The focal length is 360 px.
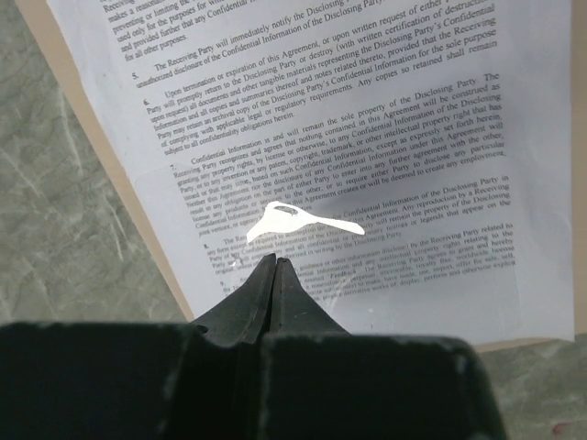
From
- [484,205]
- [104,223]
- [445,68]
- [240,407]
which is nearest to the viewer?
[240,407]

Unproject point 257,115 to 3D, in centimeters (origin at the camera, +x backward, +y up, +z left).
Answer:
(-17.3, 5.1, 1.7)

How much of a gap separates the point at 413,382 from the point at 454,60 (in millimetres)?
160

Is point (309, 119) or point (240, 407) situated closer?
point (240, 407)

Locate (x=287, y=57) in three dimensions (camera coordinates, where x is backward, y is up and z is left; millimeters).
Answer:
(-162, 75, 2)

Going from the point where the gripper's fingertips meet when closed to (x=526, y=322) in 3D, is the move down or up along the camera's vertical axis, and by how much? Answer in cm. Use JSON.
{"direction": "down", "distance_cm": 3.7}

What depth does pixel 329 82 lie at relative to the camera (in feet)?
0.536

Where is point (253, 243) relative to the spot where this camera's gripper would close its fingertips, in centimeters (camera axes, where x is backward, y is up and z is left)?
(-5.1, 0.6, 1.6)

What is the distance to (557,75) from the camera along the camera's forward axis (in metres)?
0.152

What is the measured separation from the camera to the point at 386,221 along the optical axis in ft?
0.610

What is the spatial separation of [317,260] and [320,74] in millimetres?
96

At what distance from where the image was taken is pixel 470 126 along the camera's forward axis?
164mm

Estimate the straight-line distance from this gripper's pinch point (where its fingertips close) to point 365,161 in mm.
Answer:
68

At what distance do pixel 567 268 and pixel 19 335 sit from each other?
0.225 meters

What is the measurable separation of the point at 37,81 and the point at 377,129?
0.174 m

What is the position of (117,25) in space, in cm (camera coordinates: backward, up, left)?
(-16.5, 9.2, 8.1)

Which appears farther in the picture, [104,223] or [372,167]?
[104,223]

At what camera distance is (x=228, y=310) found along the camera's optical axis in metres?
0.088

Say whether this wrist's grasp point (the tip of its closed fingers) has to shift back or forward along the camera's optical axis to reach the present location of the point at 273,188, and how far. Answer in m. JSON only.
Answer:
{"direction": "forward", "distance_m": 0.038}

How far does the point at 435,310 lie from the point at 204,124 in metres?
0.161

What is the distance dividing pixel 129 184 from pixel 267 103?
9.0 centimetres

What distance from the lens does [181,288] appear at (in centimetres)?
21.9

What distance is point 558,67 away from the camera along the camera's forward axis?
0.493ft

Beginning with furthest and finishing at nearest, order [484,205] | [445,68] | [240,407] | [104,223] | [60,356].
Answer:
[104,223] > [484,205] > [445,68] > [240,407] > [60,356]

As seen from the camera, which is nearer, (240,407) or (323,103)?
(240,407)

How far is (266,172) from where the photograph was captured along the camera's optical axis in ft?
0.605

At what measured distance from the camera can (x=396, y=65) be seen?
0.158m
